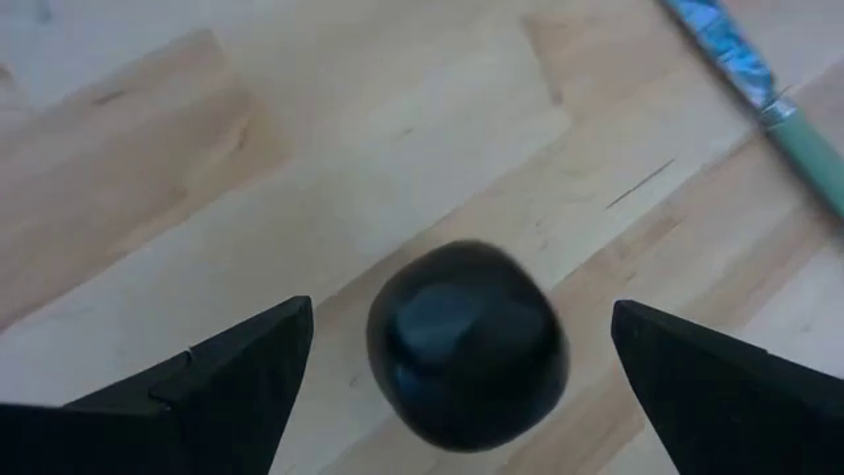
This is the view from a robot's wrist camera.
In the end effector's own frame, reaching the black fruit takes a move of 0 mm to the right, 3 mm down and 8 mm back.
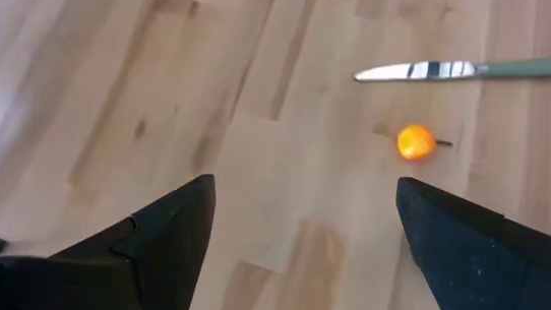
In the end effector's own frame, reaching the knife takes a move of 177 mm to the right, 4 mm up and 219 mm forward.
